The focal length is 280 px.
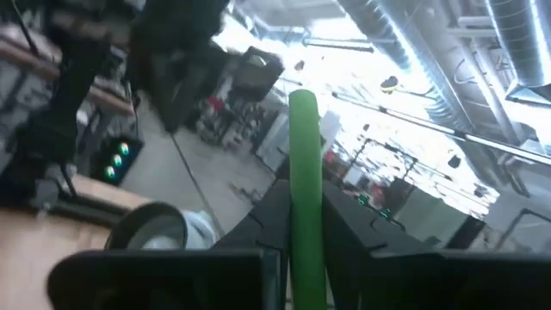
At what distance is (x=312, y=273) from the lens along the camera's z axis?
85mm

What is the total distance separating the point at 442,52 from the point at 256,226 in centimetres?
407.3

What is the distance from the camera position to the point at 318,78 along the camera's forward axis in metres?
4.781

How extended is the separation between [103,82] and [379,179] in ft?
12.602

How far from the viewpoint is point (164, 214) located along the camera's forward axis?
1.329ft

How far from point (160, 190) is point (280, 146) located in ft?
7.945

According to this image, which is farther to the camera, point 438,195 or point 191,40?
point 438,195

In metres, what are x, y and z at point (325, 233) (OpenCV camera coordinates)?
(0.016, 0.025, 0.085)

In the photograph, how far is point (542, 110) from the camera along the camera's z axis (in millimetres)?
2930

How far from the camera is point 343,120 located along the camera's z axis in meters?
4.740

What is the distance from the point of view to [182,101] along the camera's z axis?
0.208 meters

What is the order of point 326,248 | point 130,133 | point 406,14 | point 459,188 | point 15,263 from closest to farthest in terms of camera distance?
point 326,248 < point 15,263 < point 130,133 < point 406,14 < point 459,188

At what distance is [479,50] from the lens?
3.192 metres

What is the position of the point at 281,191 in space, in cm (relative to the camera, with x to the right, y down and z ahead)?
(0.2, 1.3, 9.4)

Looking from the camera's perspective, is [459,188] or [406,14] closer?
[406,14]

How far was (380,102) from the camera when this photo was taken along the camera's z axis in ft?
14.922

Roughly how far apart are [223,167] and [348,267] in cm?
490.5
